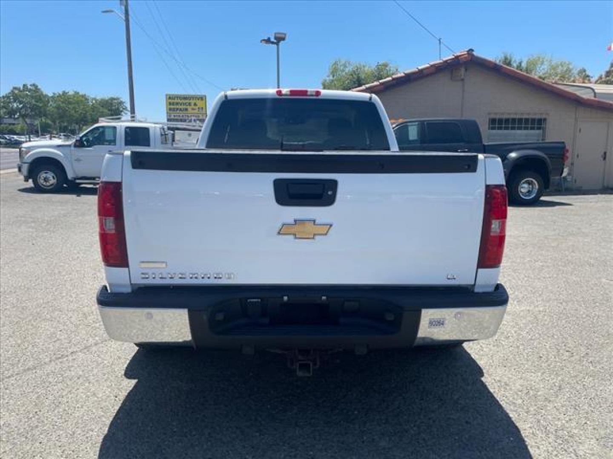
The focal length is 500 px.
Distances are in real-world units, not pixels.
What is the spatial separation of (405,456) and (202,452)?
1129 mm

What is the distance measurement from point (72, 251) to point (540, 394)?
268 inches

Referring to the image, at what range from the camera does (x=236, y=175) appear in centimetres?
269

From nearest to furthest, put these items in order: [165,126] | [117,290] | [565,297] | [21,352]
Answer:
[117,290]
[21,352]
[565,297]
[165,126]

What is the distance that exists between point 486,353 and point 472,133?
9730 millimetres

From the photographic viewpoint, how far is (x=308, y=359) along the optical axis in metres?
3.01

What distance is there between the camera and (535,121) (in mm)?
17234

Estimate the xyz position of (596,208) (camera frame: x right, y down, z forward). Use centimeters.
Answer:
(759, -55, 1320)

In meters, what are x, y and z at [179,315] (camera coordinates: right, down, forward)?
(-0.68, 0.46, 2.69)

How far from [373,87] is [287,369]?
14.3 m

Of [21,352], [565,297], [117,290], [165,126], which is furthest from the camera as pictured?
[165,126]

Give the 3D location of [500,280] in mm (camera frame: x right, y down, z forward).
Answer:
(2427, 637, 6312)

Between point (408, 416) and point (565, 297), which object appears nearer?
point (408, 416)

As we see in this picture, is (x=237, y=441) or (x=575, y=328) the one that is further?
(x=575, y=328)

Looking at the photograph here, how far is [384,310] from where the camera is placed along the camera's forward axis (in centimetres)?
281

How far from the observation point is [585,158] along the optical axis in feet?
57.9

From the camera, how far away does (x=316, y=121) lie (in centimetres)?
471

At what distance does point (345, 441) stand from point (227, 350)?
0.87 meters

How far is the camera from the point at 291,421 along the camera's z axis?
313 centimetres

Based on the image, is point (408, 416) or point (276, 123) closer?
point (408, 416)

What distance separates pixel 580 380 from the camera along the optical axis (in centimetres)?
367

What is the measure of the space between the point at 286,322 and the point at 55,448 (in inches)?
58.7

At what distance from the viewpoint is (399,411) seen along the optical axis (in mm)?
3268
